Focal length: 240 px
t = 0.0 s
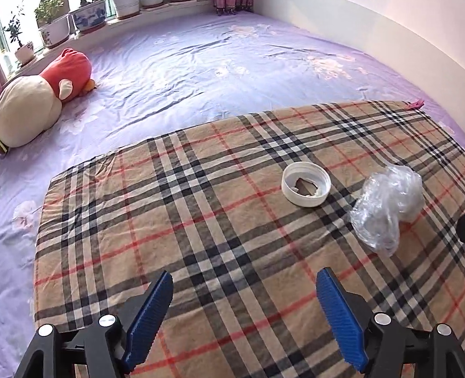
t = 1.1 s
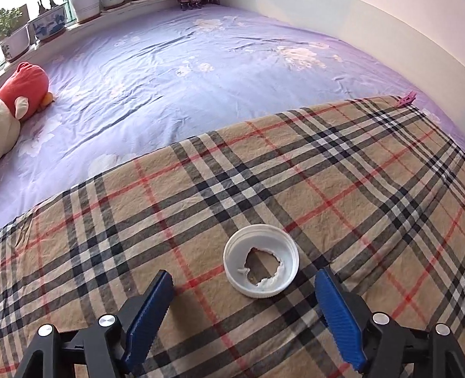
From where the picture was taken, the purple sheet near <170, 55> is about 82.5 cm away.
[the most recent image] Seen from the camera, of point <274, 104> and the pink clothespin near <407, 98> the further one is point <274, 104>.
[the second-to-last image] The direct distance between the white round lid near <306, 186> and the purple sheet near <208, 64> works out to 87.8 cm.
